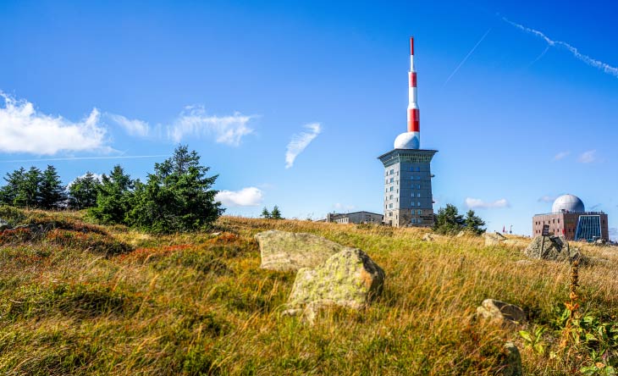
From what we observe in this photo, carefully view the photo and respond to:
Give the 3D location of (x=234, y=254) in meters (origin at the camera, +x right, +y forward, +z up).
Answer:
(-2.50, 11.95, -2.22)

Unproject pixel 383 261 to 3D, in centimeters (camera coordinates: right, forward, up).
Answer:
(215, 1038, -212)

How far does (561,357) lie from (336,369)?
3689mm

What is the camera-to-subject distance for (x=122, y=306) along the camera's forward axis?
5555mm

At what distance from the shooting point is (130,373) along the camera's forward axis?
12.4 ft

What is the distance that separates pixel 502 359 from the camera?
4250 mm

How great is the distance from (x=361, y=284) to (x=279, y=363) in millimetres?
2548

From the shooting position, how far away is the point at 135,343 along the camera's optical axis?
4.21m

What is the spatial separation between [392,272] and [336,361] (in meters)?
5.13

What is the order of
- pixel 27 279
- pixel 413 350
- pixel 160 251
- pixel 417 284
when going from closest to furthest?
pixel 413 350, pixel 27 279, pixel 417 284, pixel 160 251

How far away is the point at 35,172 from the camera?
110 feet

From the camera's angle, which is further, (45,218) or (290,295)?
(45,218)

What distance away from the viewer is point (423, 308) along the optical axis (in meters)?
6.75

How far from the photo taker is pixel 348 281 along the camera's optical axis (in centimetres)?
646

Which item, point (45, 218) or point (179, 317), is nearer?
point (179, 317)

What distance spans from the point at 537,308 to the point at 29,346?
30.8ft

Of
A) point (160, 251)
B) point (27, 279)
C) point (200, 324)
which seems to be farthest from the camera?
point (160, 251)

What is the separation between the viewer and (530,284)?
30.5 ft

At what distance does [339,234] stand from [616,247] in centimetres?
2882

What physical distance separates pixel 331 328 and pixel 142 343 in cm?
240

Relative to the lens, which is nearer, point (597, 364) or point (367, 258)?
point (597, 364)

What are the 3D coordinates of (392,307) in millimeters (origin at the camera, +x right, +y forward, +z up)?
(1410, 6059, -2026)

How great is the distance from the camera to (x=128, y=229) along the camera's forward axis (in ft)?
63.2
